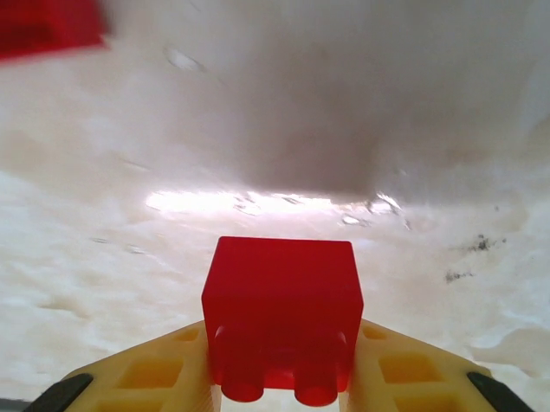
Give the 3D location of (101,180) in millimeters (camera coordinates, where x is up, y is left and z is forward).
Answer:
(10, 67, 131)

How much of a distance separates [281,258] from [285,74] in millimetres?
59

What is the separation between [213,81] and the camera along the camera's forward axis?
0.356ft

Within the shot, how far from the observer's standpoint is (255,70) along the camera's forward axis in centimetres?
10.5

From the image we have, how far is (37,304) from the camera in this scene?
17.0 centimetres

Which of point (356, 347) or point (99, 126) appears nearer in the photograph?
point (356, 347)

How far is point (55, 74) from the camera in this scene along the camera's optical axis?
114 mm

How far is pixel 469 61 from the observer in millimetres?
97

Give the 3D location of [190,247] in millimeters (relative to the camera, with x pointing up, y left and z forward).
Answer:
(-17, 35, 141)

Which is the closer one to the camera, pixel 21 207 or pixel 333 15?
pixel 333 15

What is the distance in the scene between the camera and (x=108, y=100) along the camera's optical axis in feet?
0.379

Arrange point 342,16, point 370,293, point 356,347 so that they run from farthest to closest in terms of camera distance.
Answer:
point 370,293, point 342,16, point 356,347

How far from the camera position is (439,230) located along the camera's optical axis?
123 mm

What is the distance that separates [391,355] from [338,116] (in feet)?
0.233

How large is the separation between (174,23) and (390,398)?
110 mm

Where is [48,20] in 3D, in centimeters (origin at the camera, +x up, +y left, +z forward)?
(4.7, 5.7, 8.5)

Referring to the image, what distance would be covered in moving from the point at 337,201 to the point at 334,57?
4.8 cm

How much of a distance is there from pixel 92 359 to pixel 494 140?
0.216m

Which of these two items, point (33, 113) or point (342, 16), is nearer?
point (342, 16)

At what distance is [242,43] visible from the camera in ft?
0.335

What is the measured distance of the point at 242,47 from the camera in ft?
0.337

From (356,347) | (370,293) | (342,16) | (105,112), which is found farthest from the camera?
(370,293)
